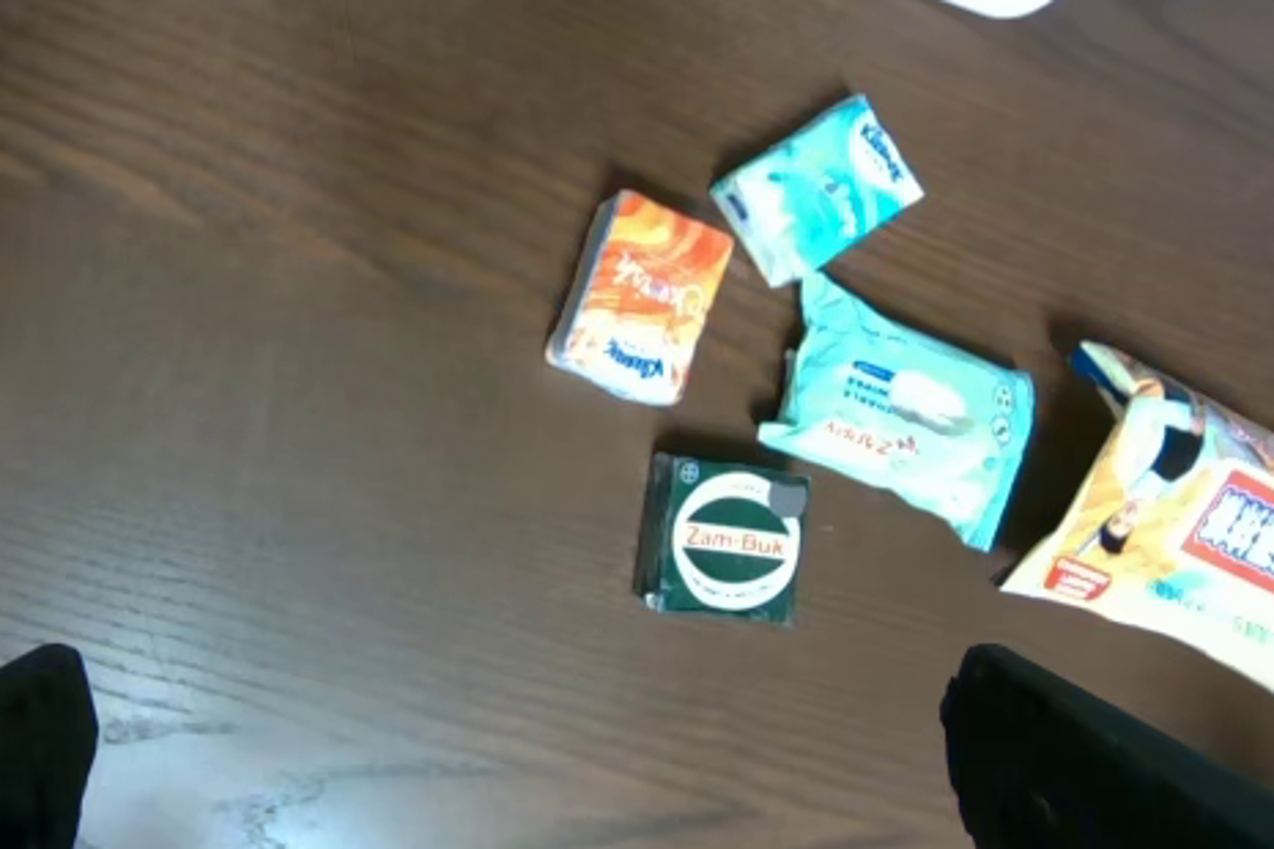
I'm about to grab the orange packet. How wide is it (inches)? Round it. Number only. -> 2
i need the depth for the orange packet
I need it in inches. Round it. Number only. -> 14
